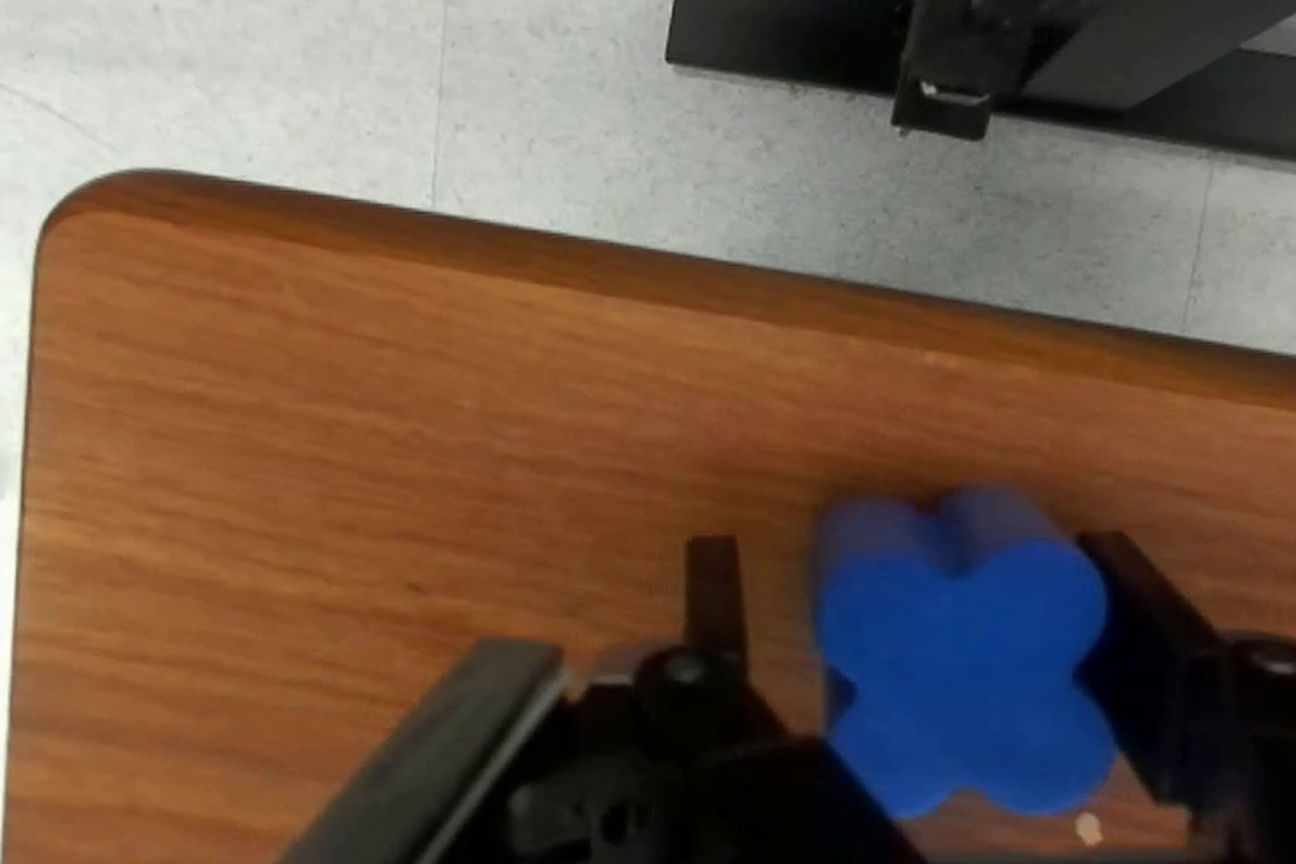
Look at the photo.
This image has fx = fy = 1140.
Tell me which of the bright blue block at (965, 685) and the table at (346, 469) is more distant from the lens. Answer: The table
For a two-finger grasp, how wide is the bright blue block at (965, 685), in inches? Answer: 1.4 in
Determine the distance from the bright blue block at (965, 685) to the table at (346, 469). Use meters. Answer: 0.106 m
